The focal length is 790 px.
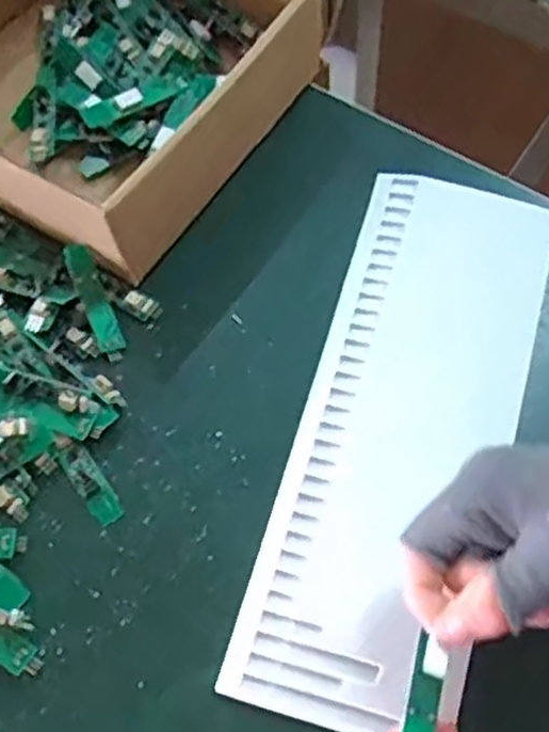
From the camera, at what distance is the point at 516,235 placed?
451 mm

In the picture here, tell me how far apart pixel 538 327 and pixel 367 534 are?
0.497 ft

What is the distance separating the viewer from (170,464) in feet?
1.348

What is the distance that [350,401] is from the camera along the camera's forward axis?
410 millimetres

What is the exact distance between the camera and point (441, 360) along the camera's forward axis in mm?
419

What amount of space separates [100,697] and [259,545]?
0.101 m

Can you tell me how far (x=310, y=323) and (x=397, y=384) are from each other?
0.205 ft

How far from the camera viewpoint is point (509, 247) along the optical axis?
1.469ft

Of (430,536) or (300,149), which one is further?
(300,149)

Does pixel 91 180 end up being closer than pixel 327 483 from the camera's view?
No

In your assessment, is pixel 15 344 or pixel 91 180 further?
pixel 91 180

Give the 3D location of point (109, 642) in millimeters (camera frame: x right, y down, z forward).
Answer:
(-79, 132, 374)

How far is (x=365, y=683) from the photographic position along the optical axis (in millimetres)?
354

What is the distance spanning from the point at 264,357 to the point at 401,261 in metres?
0.094

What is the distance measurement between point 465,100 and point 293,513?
43.7cm

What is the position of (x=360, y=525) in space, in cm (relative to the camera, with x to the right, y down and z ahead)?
(4.3, 7.9, 38.4)

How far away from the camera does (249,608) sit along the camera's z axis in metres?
0.374

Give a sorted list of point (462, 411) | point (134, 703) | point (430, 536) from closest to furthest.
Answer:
1. point (430, 536)
2. point (134, 703)
3. point (462, 411)

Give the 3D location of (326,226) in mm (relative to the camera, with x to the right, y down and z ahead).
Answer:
(31, -81, 467)

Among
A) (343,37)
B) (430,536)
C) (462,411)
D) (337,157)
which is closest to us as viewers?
(430,536)

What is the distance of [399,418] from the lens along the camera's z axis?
406mm

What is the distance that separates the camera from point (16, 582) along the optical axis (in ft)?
1.261

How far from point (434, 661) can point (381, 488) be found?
101 millimetres
